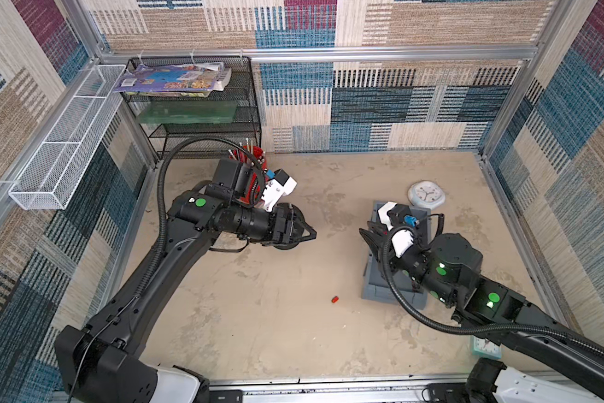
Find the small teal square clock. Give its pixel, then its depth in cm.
(481, 346), 81.0 cm
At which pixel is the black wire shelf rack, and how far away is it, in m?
(172, 105), 1.050 m
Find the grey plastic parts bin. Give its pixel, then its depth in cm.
(409, 296), 85.0 cm
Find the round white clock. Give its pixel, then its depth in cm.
(431, 194), 108.6 cm
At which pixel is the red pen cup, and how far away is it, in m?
(253, 154), 1.045 m
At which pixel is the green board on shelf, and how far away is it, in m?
(166, 112), 1.000 m
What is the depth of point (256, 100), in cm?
108.2
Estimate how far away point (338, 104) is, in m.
1.12
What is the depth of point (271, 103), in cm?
111.1
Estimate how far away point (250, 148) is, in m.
1.04
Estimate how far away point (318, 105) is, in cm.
112.5
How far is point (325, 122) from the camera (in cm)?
117.4
